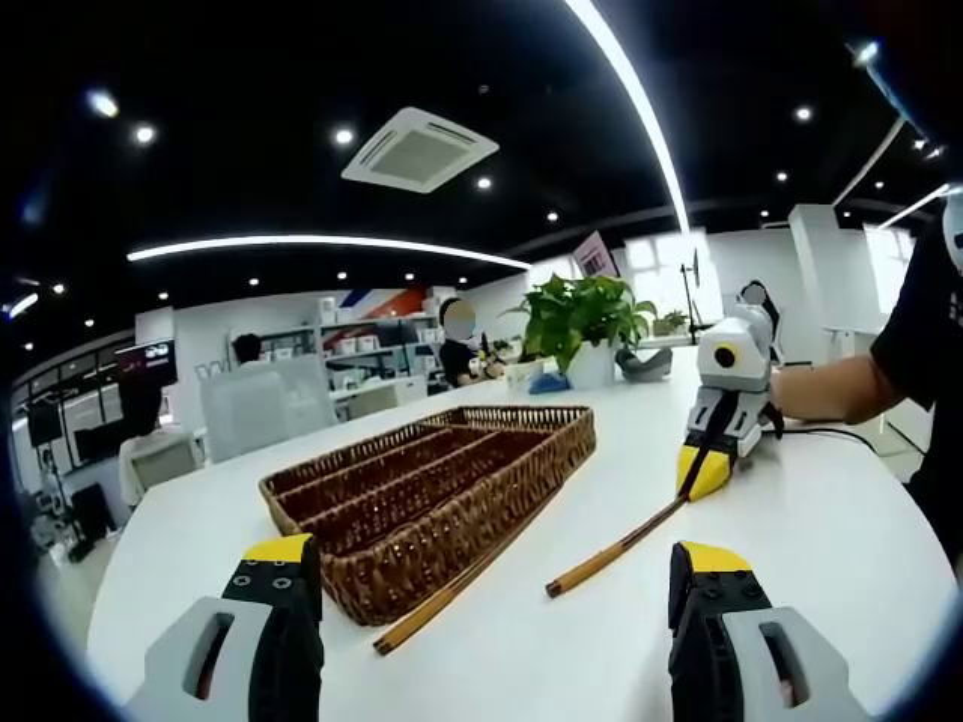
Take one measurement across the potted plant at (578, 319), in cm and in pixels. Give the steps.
Physical size ≈ 25.9 cm
Edge pixels: (535, 286), (615, 347)
Size in pixels = sqrt((615 - 535)^2 + (347 - 286)^2) = 101 px
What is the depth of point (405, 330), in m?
4.356
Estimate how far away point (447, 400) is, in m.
1.034
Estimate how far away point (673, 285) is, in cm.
392.8
